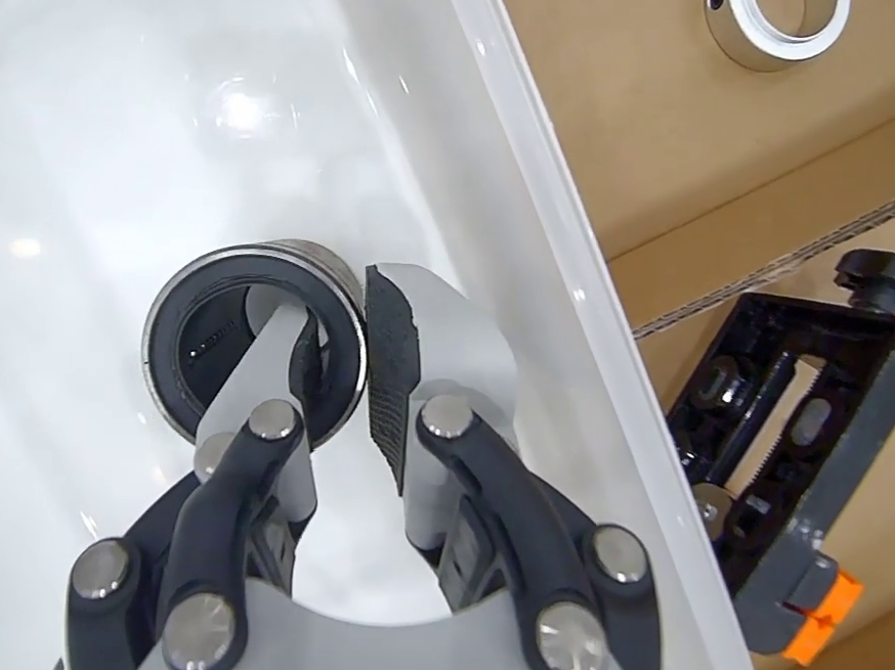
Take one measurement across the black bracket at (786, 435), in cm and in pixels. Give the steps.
Real span ≈ 6.2 cm
Opposite edges: (681, 393), (868, 469)
Span in pixels = √((868 − 681)² + (469 − 393)²) = 202 px
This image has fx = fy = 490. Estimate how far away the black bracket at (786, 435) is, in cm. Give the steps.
Depth = focal length × real span ÷ span in pixels = 490 × 6.2 ÷ 202 = 15.0 cm
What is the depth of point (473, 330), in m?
0.103
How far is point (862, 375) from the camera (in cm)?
13.1
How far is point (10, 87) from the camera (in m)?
0.166
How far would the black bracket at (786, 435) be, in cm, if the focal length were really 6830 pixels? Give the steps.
Depth = focal length × real span ÷ span in pixels = 6830 × 6.2 ÷ 202 = 209.6 cm
